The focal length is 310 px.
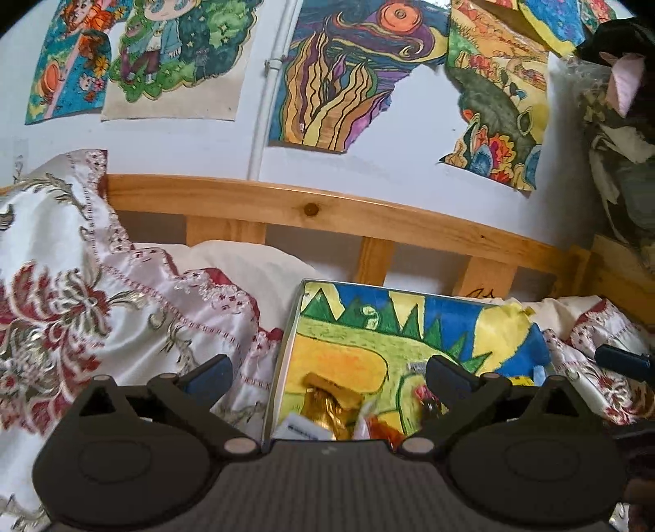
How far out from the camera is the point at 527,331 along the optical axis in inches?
15.00

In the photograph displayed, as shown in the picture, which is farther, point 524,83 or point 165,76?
point 524,83

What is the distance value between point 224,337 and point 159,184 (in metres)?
0.247

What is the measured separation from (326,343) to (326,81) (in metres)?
0.388

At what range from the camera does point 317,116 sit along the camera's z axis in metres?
0.417

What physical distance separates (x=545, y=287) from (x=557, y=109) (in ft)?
1.307

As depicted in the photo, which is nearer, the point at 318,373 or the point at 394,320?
the point at 318,373

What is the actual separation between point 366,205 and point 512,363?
1.011 feet

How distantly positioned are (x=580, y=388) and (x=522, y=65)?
59.5cm

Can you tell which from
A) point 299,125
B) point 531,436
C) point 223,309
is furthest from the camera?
point 299,125

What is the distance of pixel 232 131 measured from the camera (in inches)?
16.11

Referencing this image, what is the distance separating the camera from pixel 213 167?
1.399 ft

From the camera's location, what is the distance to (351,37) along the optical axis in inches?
14.40

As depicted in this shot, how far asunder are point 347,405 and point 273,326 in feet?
0.473

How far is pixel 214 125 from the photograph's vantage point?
0.400 metres

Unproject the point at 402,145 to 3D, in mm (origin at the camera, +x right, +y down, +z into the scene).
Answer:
(119, -228, 452)

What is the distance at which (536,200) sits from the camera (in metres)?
0.514

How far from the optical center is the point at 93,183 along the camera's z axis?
0.979 ft

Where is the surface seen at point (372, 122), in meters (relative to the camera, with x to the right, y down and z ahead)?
(0.068, -0.258, 0.433)

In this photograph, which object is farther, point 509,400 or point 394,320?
point 394,320

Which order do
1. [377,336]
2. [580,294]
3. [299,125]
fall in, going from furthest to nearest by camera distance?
[580,294], [299,125], [377,336]

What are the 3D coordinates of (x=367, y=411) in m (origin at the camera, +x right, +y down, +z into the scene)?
(0.034, 0.112, 0.251)

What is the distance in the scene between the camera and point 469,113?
0.436m
